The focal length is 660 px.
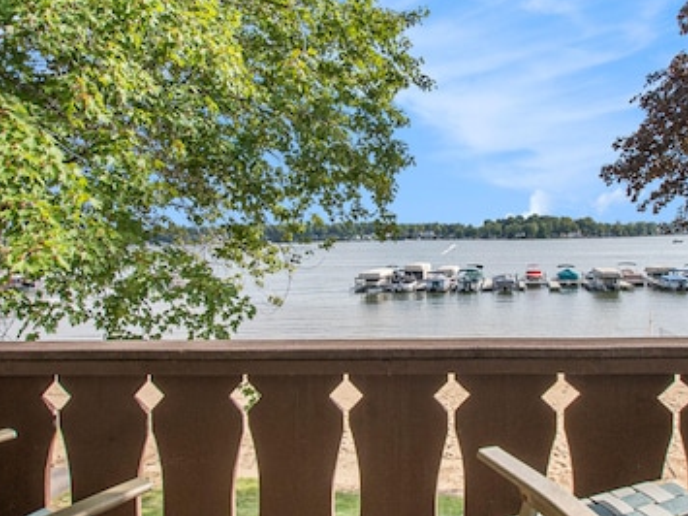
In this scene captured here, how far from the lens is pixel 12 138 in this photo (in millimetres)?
5593

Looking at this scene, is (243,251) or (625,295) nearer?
(243,251)

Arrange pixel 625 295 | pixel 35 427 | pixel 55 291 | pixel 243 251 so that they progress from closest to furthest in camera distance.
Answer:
pixel 35 427 → pixel 55 291 → pixel 243 251 → pixel 625 295

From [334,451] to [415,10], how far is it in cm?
993

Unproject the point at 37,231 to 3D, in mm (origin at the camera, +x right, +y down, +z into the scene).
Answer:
(-2491, -219, 5743)

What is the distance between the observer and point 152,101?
7.14m

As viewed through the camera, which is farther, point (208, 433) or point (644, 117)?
point (644, 117)

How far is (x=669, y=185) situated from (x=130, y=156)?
621 cm

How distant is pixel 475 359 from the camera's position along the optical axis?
181cm

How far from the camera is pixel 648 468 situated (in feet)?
5.98

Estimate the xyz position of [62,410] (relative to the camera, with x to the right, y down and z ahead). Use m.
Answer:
(-0.84, 0.46, 2.12)

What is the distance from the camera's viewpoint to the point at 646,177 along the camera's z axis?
7.87 meters

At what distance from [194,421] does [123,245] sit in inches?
224

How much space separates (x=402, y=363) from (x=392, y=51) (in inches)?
345

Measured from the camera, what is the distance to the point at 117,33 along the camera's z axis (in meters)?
6.40

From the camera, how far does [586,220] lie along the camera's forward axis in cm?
2217

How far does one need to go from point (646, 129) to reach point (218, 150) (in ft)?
17.1

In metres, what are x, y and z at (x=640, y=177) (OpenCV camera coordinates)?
(3.72, -1.01, 7.89)

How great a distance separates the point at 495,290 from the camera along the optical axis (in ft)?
102

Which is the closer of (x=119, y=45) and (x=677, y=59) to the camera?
(x=119, y=45)

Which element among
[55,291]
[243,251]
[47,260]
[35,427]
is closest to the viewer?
[35,427]

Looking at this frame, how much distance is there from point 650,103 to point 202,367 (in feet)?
24.2

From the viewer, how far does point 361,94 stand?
31.3 ft
